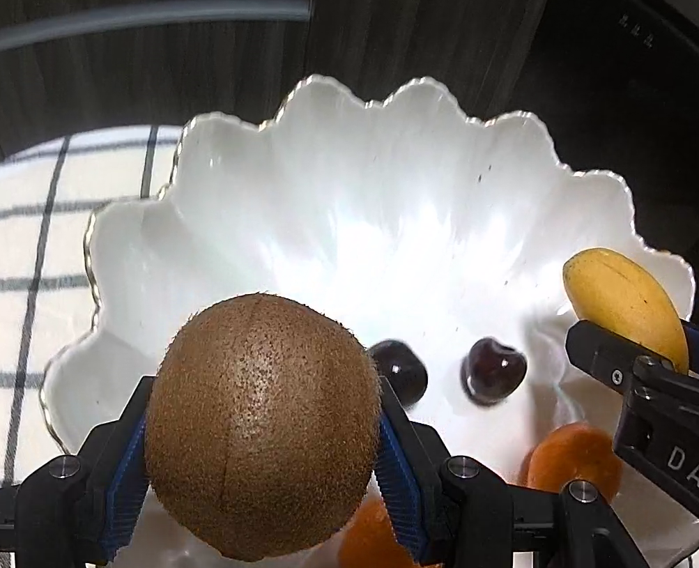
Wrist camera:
The actual distance between the mango at column 624, row 306 and the brown kiwi at column 262, row 428 is close to 14.5 centimetres.
The actual distance between the grey handle at column 136, row 16 and the white scalloped bowl at column 269, row 192 is close to 54.4 centimetres.
The actual distance between the spot at column 270, row 498 and the spot at column 226, row 311 is close to 4.3 centimetres.
The actual distance between the spot at column 303, row 404 and the spot at column 546, row 270 is close to 19.5 centimetres.
The actual distance between the spot at column 259, row 107 and the spot at column 251, row 416 is close to 72.4 centimetres.
Relative to the camera, the brown kiwi at column 262, row 428 sits at a depth of 7.6 centimetres.
